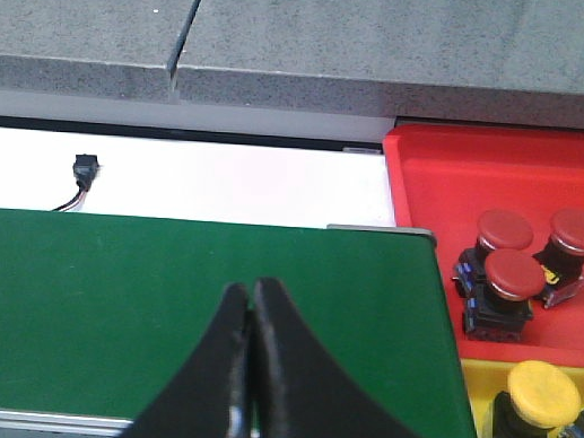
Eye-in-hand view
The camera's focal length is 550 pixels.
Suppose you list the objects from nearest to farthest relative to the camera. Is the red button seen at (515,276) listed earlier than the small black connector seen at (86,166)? yes
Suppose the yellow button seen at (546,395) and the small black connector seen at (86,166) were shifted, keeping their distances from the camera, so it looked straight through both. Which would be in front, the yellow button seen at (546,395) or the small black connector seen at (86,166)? the yellow button
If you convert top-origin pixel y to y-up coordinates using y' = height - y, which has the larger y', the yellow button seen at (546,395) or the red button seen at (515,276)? the red button
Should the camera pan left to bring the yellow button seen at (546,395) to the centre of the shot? no
